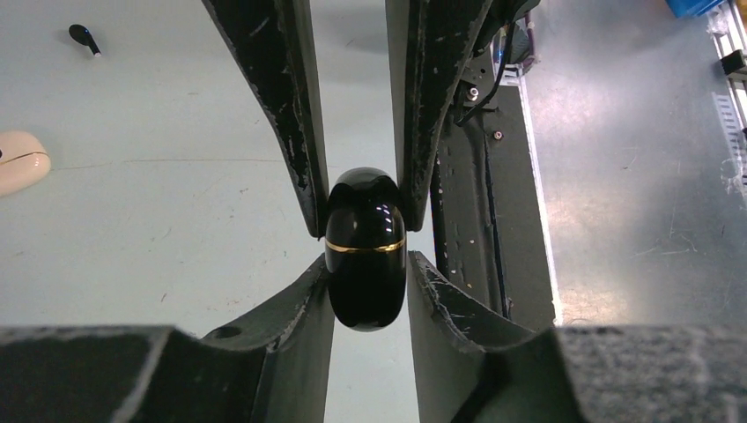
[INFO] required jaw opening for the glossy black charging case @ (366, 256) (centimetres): 2.2
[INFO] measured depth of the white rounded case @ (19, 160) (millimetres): 283
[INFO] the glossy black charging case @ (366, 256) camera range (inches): 3.8
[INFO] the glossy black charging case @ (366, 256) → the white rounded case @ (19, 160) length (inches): 12.9
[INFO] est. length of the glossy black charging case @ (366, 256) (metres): 0.047
